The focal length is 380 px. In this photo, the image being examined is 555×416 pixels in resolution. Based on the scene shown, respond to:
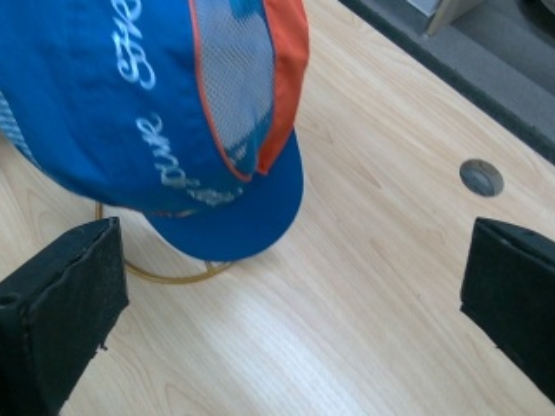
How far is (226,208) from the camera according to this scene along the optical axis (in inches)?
11.15

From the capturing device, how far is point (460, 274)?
1.199ft

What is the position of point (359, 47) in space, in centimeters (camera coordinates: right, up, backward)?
(10.8, 21.1, -50.0)

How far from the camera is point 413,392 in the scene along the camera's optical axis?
1.025ft

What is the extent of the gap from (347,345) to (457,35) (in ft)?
5.076

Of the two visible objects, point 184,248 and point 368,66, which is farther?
point 368,66

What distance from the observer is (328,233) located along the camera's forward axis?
14.53 inches

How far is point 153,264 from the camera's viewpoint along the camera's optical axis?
1.092 feet

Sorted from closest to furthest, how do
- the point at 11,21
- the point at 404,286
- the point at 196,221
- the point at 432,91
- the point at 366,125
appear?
the point at 11,21
the point at 196,221
the point at 404,286
the point at 366,125
the point at 432,91

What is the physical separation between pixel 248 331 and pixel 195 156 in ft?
0.640

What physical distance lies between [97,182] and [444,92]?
44.5 centimetres

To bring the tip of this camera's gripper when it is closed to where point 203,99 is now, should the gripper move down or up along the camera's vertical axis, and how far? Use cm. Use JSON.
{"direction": "up", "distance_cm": 5.2}

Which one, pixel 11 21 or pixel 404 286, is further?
pixel 404 286

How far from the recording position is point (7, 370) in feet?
0.186

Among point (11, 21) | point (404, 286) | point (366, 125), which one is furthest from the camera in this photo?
point (366, 125)

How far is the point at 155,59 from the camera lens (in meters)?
0.143

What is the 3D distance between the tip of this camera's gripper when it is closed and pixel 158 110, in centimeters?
8.1

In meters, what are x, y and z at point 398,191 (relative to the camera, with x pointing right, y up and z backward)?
(0.126, 0.017, -0.401)

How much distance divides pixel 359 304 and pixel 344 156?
160 millimetres

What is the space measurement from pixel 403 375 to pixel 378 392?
0.026m

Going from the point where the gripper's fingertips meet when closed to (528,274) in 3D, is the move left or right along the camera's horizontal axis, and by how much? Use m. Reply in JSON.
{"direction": "right", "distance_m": 0.044}

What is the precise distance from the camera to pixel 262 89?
18.4 centimetres

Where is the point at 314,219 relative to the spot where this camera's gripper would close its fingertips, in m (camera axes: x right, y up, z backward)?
(0.032, -0.005, -0.262)

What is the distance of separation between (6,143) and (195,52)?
332mm

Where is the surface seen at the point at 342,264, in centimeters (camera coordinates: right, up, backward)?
(6.0, -5.3, -35.6)

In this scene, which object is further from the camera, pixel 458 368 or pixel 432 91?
pixel 432 91

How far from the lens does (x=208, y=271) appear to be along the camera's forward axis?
33.3 cm
